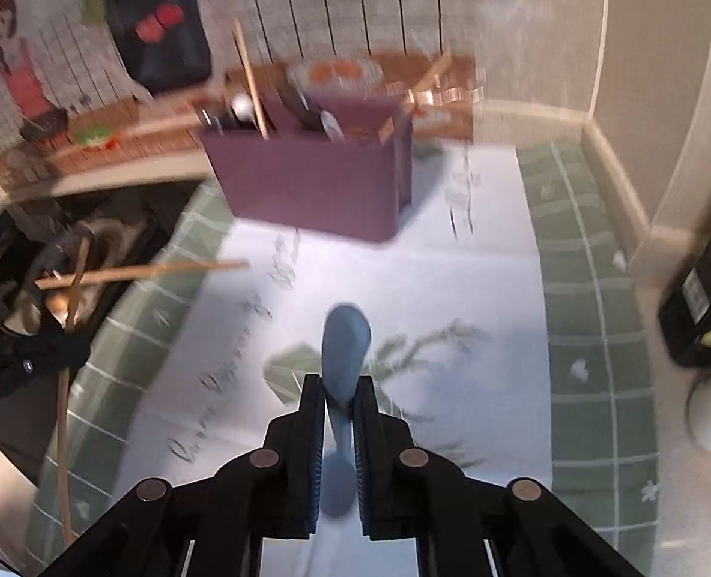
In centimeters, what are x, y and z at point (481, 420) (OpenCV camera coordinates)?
(8.3, 8.6, 22.1)

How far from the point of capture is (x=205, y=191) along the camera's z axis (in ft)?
1.30

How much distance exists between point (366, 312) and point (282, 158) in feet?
0.47

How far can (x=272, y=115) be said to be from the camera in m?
0.34

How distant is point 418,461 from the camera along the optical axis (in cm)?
7.2

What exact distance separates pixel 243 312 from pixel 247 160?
0.435 ft

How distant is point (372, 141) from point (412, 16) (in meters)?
0.20

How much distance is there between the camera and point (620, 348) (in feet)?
0.73

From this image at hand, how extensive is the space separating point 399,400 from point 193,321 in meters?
0.19

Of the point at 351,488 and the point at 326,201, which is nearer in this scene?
the point at 351,488

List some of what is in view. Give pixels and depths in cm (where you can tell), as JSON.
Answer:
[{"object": "purple utensil box", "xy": [316, 177], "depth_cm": 28.9}, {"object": "wooden stick", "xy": [62, 422]}, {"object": "blue spoon", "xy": [346, 345]}]

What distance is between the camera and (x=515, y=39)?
0.30 meters

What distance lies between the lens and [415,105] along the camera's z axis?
278mm

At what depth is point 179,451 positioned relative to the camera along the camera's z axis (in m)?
0.22

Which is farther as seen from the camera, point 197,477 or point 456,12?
point 456,12

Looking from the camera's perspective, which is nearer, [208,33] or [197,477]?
[197,477]

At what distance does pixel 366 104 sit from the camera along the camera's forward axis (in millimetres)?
299

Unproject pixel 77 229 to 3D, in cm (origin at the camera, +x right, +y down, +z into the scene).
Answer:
(-35.1, -7.6, 36.6)
